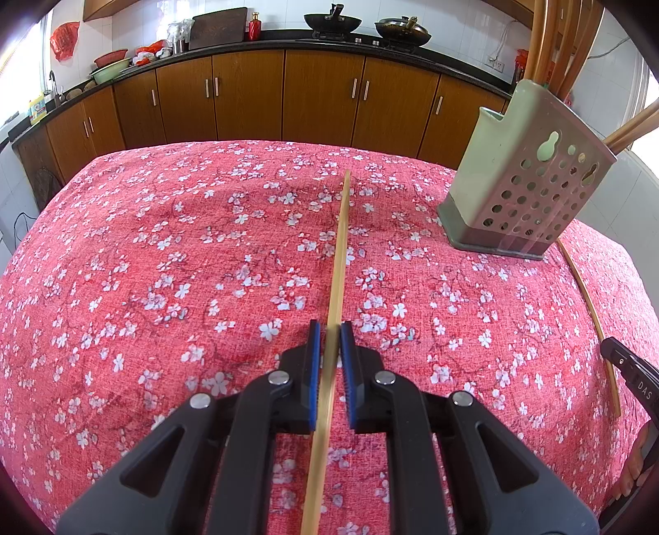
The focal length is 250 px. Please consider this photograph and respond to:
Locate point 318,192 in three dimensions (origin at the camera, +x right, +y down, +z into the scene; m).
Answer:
(-0.008, -0.065, 0.208)

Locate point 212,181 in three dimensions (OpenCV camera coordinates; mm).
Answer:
(-106, -80, 206)

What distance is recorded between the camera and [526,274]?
17.9 centimetres

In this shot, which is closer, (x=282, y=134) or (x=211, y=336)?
(x=211, y=336)

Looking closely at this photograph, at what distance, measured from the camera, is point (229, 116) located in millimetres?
1131

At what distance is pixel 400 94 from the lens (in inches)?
39.73

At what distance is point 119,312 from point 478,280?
24.9 cm

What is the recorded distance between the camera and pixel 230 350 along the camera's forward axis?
11.7cm

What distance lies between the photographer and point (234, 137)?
1.24m

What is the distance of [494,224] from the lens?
168mm

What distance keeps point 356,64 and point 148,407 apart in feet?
4.40

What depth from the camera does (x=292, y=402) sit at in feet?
0.23

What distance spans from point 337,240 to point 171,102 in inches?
61.34

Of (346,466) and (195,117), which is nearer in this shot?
(346,466)

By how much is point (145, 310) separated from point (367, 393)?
13.3 cm

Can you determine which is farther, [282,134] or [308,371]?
[282,134]

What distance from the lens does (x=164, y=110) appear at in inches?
41.09

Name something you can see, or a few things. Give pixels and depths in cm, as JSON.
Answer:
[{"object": "red flowered tablecloth", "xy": [144, 268], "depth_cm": 14.0}]
